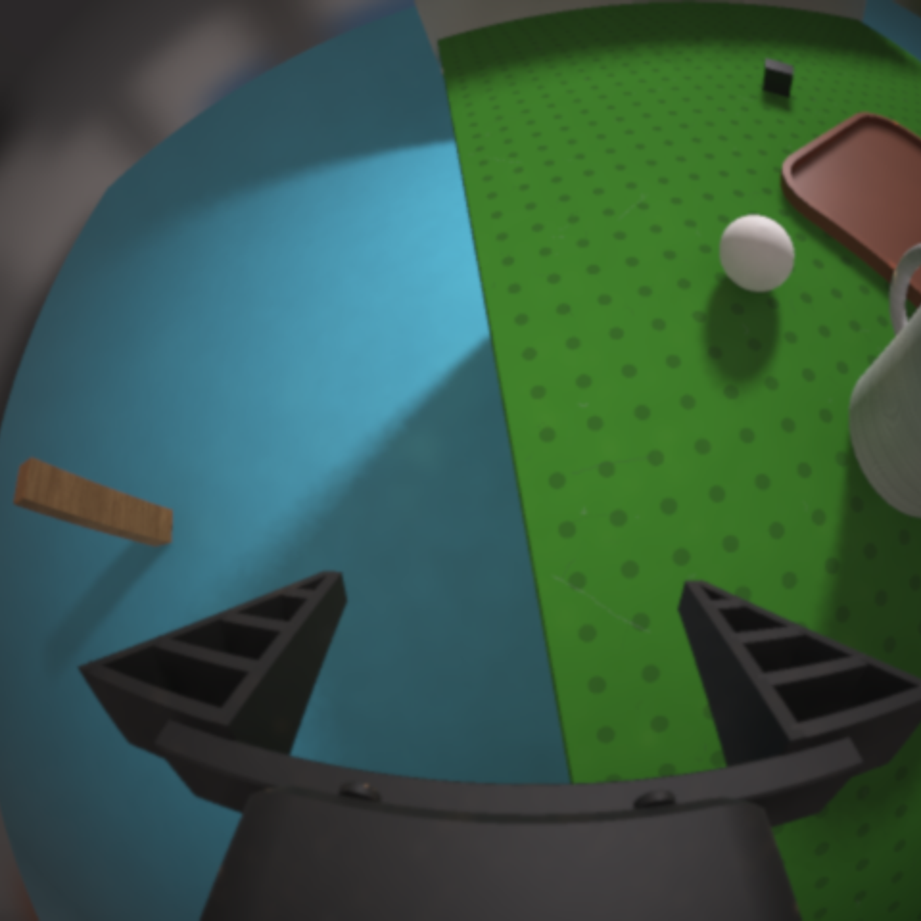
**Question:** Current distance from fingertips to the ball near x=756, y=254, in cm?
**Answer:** Estimated at 20.6 centimetres.

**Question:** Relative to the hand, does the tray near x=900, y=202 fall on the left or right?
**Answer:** Pretty sure it's right.

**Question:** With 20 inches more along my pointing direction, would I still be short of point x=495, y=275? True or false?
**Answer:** false

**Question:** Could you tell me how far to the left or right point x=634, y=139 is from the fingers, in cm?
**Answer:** Maybe 9.0 centimetres right.

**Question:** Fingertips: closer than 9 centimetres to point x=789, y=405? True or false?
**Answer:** false

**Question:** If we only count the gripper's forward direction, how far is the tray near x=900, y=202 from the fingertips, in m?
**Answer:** Something like 0.201 metres.

